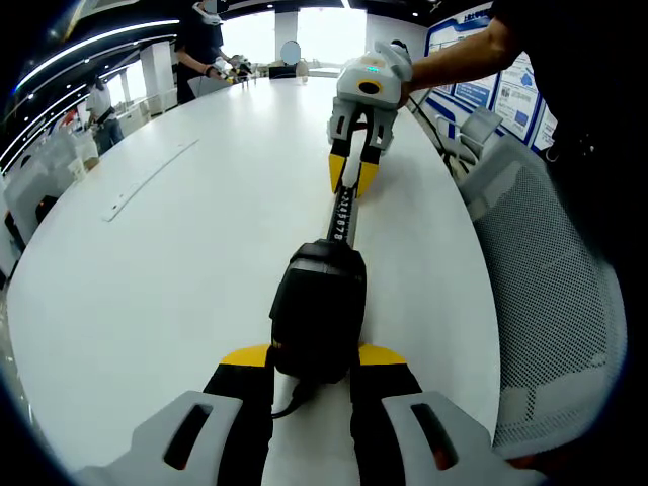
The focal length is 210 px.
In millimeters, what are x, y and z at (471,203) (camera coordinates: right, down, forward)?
(283, -82, 321)

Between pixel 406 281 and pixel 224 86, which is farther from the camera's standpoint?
pixel 224 86

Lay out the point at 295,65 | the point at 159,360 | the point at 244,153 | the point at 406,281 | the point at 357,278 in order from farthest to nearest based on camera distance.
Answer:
the point at 295,65
the point at 244,153
the point at 406,281
the point at 159,360
the point at 357,278

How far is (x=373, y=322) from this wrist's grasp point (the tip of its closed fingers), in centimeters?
7.3

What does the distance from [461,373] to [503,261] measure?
192 mm

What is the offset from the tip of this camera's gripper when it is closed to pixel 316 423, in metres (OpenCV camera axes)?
(-0.006, 0.072, 0.001)

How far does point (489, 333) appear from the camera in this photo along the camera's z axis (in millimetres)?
168

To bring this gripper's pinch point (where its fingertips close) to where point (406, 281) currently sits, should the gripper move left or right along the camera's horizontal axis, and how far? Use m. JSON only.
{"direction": "right", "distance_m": 0.086}

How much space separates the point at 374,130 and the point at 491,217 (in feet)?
0.830

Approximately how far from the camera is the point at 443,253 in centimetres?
23.8

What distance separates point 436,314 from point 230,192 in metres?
0.302

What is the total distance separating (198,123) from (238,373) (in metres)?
0.722

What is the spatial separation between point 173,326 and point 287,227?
0.537 ft

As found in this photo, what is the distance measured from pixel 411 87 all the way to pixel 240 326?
394mm

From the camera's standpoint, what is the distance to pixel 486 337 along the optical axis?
0.165m

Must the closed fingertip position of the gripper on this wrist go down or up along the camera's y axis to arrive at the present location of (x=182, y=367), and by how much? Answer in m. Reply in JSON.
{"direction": "down", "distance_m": 0.044}

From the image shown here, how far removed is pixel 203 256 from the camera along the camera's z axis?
208 millimetres

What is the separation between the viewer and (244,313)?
0.174 m

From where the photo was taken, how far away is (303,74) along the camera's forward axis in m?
1.592

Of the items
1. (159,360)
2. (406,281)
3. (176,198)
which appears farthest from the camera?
(176,198)

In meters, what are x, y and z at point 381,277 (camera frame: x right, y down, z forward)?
(0.061, 0.031, 0.206)

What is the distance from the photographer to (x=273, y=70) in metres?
1.325

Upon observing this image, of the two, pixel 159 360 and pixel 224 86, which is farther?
pixel 224 86

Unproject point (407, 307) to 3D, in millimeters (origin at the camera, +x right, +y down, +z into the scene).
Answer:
(84, 58, 186)

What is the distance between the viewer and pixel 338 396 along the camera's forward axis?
0.132 metres

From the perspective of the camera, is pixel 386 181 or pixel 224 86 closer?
pixel 386 181

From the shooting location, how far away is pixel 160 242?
21.6cm
